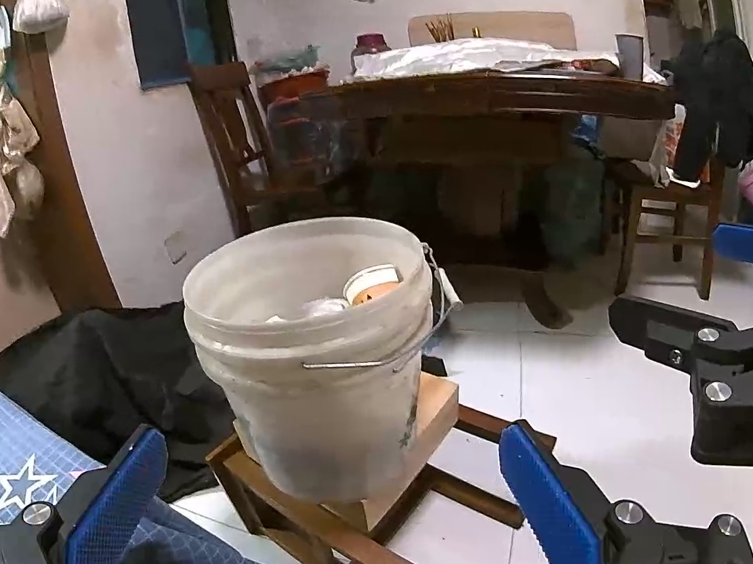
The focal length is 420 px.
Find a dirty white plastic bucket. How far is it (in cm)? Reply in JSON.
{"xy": [324, 377], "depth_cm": 32.7}
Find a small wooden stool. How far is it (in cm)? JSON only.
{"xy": [386, 491], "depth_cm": 48.8}
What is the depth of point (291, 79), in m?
1.642
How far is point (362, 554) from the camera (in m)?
0.458
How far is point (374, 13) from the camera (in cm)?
159.4
